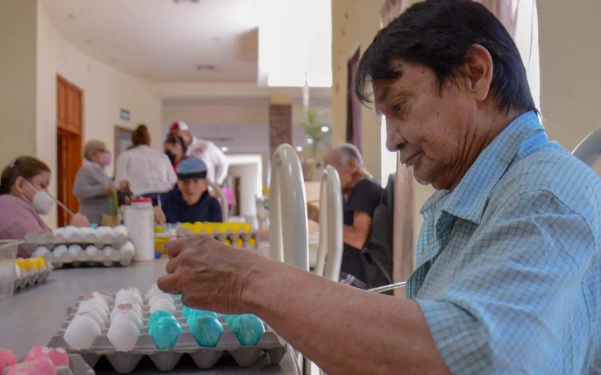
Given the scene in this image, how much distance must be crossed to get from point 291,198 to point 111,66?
1041 cm

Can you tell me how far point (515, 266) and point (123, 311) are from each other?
2.12 ft

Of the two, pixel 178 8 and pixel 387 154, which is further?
pixel 178 8

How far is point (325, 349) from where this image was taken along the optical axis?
639 millimetres

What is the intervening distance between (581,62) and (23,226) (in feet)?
7.35

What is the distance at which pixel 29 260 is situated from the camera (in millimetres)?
1753

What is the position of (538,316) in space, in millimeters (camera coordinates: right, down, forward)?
(231, 125, 583)

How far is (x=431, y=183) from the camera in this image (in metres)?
1.02

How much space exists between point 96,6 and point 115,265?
6.22 metres

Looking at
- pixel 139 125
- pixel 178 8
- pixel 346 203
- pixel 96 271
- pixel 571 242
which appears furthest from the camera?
pixel 178 8

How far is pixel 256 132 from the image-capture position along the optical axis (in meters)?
17.2

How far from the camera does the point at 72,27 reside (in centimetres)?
830

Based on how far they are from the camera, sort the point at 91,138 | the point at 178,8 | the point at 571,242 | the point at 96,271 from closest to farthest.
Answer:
1. the point at 571,242
2. the point at 96,271
3. the point at 178,8
4. the point at 91,138

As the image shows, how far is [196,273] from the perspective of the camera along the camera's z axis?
2.63 ft

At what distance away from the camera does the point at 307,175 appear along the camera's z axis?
748 cm

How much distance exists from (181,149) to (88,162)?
101cm

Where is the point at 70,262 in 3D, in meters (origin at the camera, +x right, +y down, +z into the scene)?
(-0.85, 0.28, 2.22)

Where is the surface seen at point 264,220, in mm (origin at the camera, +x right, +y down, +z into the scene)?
(-396, 359, 6533)

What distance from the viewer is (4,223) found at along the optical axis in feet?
8.45

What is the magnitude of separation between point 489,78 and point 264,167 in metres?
16.9

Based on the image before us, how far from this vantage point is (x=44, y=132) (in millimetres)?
7058

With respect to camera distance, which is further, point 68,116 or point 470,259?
point 68,116

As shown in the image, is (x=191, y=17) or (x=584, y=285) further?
(x=191, y=17)
